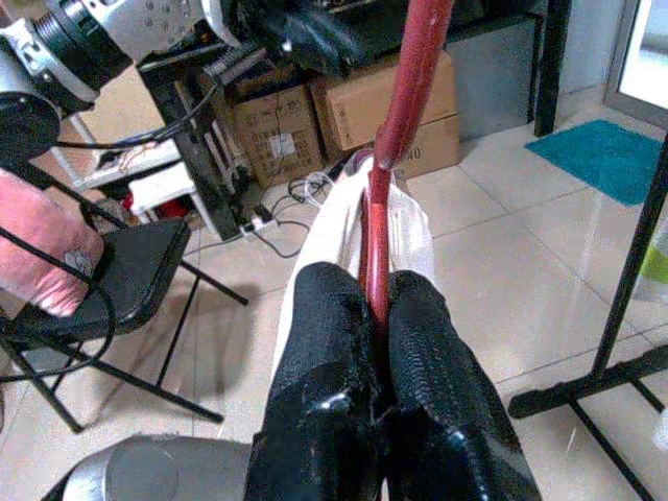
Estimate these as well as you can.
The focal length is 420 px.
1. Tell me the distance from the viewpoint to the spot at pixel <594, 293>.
roughly 100.4 cm
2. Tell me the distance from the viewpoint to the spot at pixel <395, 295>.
roughly 8.2 cm
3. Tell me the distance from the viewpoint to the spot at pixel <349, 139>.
roughly 147.1 cm
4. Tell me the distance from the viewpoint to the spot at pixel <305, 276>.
roughly 8.7 cm
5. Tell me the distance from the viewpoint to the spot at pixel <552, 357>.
roughly 92.3 cm
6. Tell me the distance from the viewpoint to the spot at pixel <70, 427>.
roughly 110.0 cm
